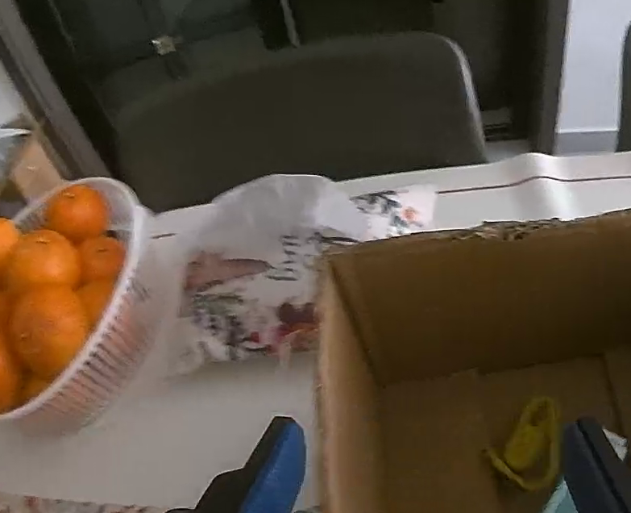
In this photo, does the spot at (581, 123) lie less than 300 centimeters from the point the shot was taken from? yes
